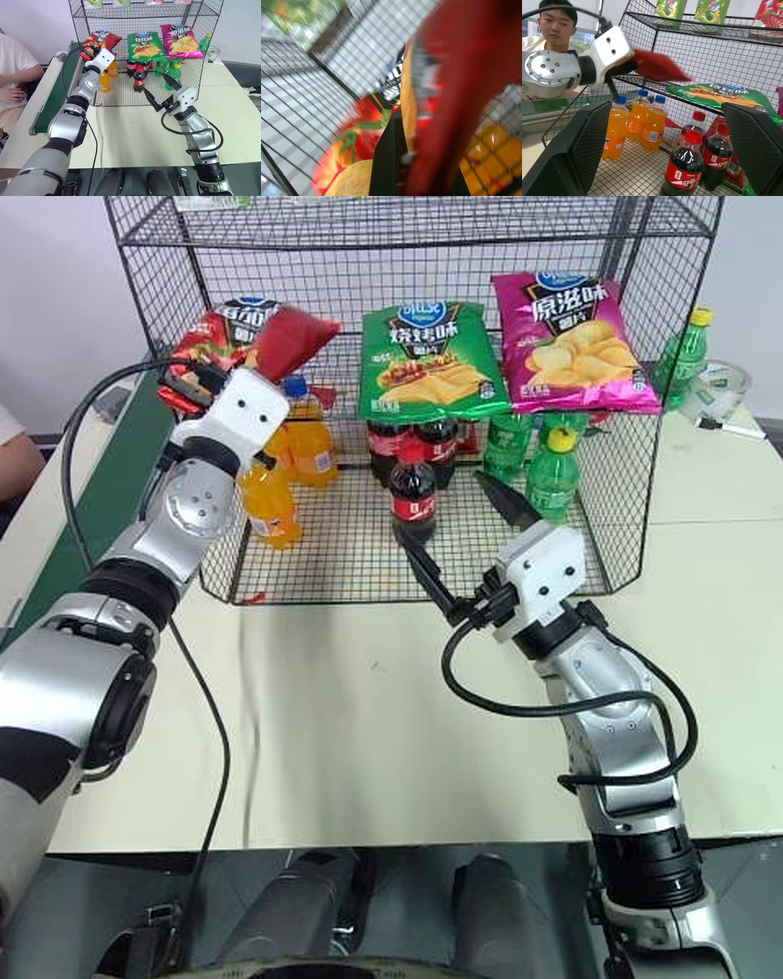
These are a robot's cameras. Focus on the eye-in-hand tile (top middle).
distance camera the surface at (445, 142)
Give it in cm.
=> 7.1 centimeters.
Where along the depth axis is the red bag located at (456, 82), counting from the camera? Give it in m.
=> 0.078 meters.
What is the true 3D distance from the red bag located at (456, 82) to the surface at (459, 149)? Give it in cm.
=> 3.1 centimeters.
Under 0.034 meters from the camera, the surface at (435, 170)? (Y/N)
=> N.
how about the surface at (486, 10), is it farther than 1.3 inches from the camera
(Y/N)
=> Y.
